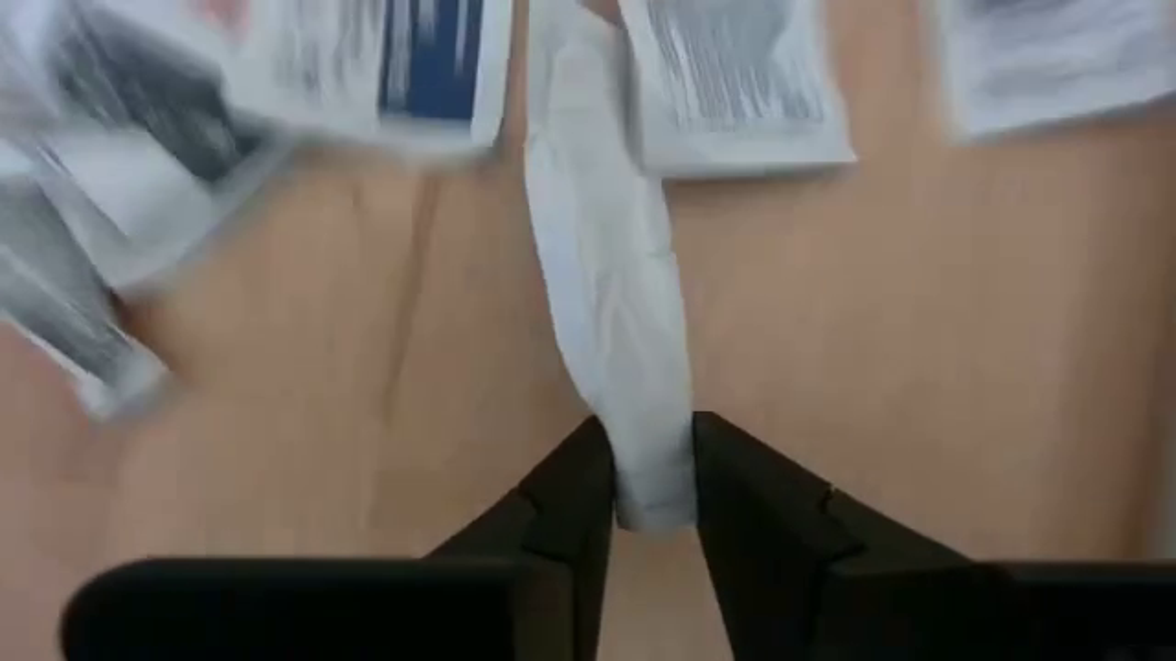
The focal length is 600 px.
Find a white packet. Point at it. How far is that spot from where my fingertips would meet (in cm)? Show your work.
Where the fingertips would meet: at (650, 432), depth ≈ 10.9 cm
White packet: at (598, 202), depth ≈ 12.1 cm
Forward = object depth - fingertip depth = 12.1 - 10.9 = 1.2 cm
Right of the fingertips ≈ -0.9 cm
Down from the fingertips ≈ -4.5 cm
Total distance = √(forward² + right² + down²) = √(1.2² + (-0.9)² + (-4.5)²) = 4.7 cm
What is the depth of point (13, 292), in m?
0.11
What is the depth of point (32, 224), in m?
0.11
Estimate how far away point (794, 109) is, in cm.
12.7
